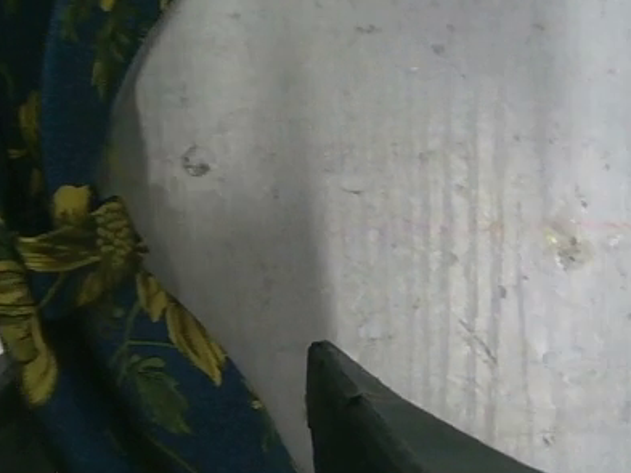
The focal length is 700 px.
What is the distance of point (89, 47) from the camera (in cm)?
11.7

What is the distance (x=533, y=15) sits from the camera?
0.497 ft

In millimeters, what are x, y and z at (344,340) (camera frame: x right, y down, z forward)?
(6, 24, 158)

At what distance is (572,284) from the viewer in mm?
159

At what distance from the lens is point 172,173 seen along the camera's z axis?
15.1cm

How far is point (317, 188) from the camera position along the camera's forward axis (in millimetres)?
153

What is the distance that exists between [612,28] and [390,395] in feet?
0.302

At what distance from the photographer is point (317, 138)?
0.498 ft

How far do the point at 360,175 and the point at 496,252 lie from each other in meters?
0.034

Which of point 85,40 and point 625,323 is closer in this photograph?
point 85,40

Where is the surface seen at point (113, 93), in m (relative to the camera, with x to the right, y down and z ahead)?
(-0.039, -0.027, 0.130)

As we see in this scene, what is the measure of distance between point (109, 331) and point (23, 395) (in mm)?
19

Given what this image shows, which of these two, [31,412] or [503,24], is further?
[503,24]

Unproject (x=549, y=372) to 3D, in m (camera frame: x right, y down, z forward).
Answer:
(0.051, 0.030, 0.161)

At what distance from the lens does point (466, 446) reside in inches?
3.60

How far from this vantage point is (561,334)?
0.160m

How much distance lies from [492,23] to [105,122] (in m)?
0.081

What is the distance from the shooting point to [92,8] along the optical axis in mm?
114

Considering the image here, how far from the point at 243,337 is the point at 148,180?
41 mm

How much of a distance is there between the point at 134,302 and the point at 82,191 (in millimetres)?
25
